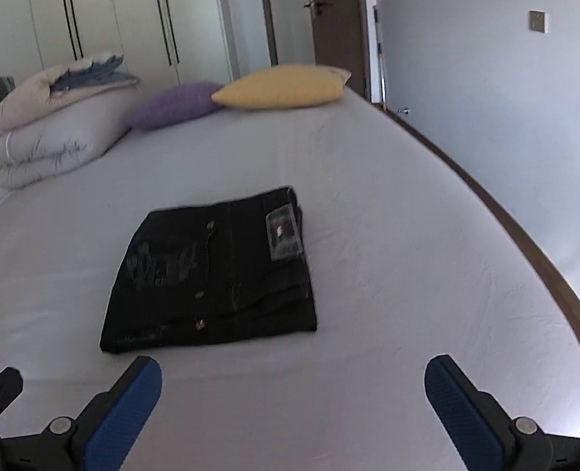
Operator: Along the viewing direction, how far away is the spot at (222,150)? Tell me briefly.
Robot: Roughly 0.789 metres.
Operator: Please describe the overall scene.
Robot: A dark folded cloth item lies on a broad, pale, sheet-like surface, with cushions and bundled bedding towards the back. Pale cabinet doors, a brown door and a plain wall are visible in the background. Two dark gripper fingers extend into view from the bottom of the photo.
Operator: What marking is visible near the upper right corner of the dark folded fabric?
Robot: A greyish rectangular patch
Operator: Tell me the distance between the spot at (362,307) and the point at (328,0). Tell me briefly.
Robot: I get 2.732 metres.
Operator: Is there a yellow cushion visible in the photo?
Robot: Yes, a yellow cushion is visible.
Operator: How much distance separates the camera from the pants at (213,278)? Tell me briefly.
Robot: Around 0.383 metres.
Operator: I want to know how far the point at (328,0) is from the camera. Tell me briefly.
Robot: Roughly 2.158 metres from the viewpoint.
